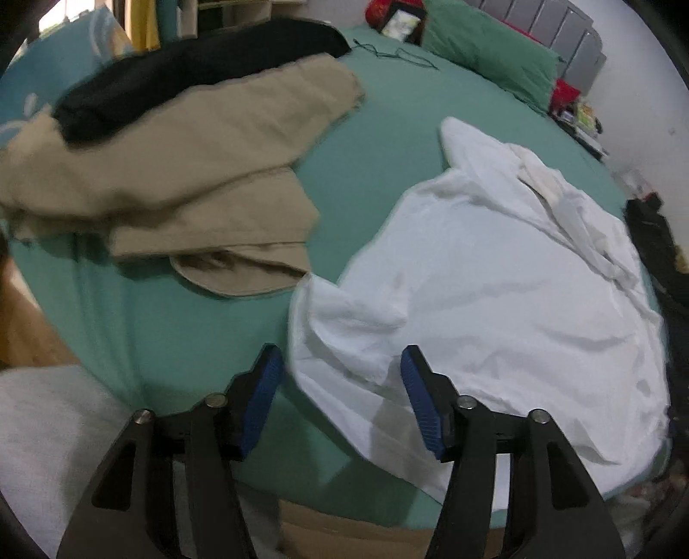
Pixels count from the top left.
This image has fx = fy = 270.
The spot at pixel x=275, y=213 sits 0.14 metres from the camera.
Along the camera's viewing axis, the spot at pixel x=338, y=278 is 0.15 metres out.
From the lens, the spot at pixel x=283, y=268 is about 0.14 metres away.
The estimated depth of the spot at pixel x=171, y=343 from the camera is 0.11 metres.
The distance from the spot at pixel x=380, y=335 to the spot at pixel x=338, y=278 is 0.04 metres.
